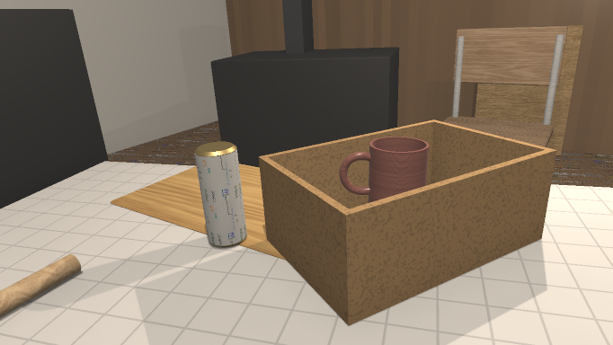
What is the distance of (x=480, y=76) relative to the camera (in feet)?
5.964

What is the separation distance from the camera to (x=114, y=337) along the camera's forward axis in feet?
1.329

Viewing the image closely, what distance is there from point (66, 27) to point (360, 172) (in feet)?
2.190

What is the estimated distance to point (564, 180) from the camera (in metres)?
2.312

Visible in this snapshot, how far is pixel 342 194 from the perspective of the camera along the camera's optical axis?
1.953ft

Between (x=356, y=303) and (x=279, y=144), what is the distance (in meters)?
1.366

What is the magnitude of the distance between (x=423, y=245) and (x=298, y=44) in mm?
1527

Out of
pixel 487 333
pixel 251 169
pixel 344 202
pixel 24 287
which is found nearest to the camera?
pixel 487 333

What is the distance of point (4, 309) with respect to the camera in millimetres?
438

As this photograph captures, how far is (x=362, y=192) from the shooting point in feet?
1.654

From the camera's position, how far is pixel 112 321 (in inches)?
16.84

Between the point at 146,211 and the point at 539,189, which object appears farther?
the point at 146,211

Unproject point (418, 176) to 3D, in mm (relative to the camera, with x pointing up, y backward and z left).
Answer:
(-5, -472, -129)

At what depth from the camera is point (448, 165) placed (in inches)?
24.99

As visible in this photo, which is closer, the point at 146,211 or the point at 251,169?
the point at 146,211

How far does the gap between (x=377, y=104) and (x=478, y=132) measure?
1.004 m

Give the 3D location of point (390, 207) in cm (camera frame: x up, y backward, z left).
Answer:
(-3.3, -38.1, -7.8)

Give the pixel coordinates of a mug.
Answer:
(390, 167)

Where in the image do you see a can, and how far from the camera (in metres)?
(221, 193), 0.521 metres
